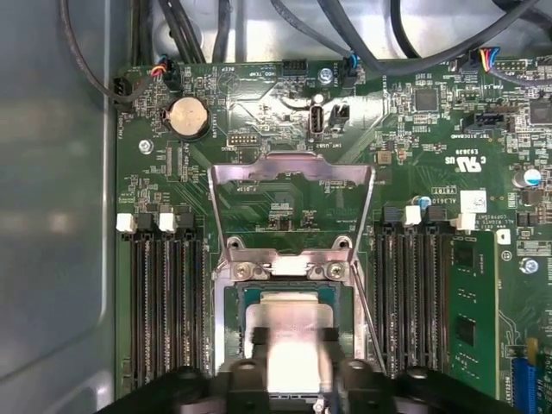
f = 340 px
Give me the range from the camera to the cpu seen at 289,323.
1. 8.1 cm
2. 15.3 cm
2
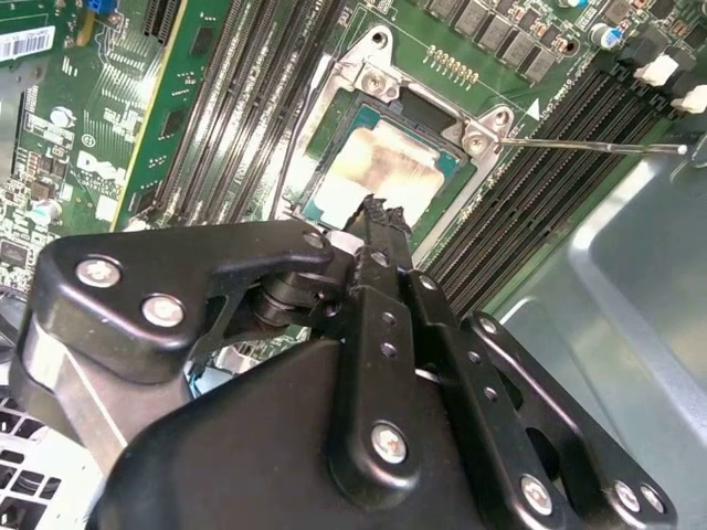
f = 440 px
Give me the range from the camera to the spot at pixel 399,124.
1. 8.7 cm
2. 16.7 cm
2
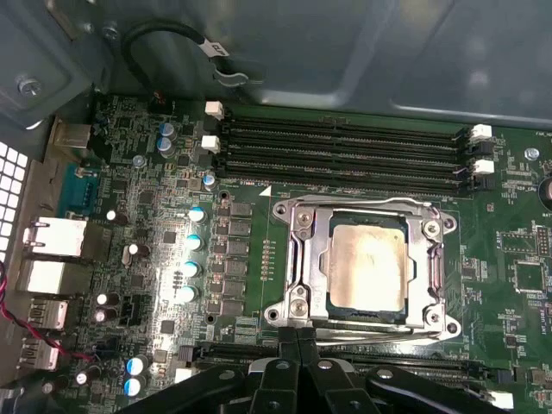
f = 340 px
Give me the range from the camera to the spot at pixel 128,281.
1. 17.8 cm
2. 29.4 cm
1
